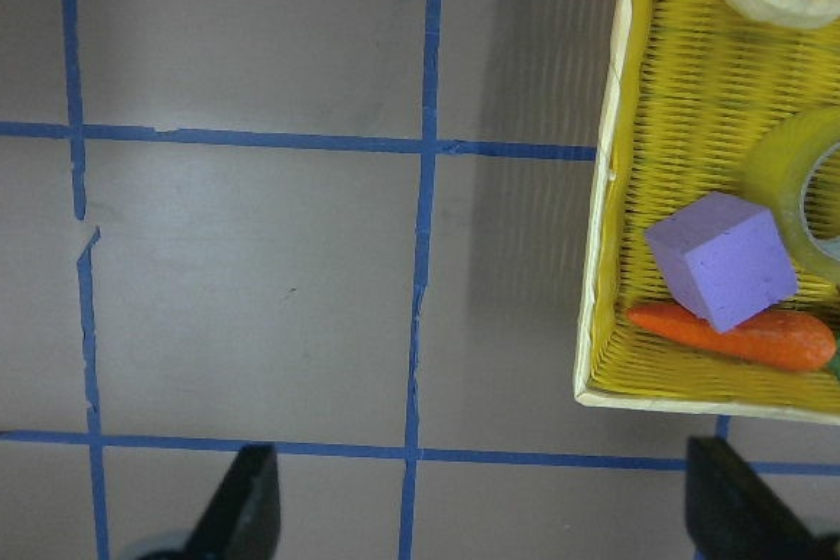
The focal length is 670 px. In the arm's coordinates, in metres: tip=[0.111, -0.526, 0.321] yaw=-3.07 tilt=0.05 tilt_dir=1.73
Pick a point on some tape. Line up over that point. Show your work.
Tape: pixel (780, 170)
Going straight down, the gripper lands at: (445, 224)
Error right in the picture: about 0.214 m
Error up in the picture: about 0.039 m
Picture right, in the arm's axes = (cos(yaw), sin(yaw)) = (cos(-3.07), sin(-3.07)) = (-0.997, -0.072)
Picture up, in the arm's axes = (-sin(yaw), cos(yaw)) = (0.072, -0.997)
Move = error right * picture right + error up * picture up = 0.214 * (-0.997, -0.072) + 0.039 * (0.072, -0.997) = (-0.211, -0.054) m
New position = tip + move = (0.111, -0.526) + (-0.211, -0.054) = (-0.100, -0.580) m
Distance to move = sqrt((-0.211)^2 + (-0.054)^2) = 0.218 m
Lined up before moving (within 0.02 m)? 0.218 >= 0.02, so no
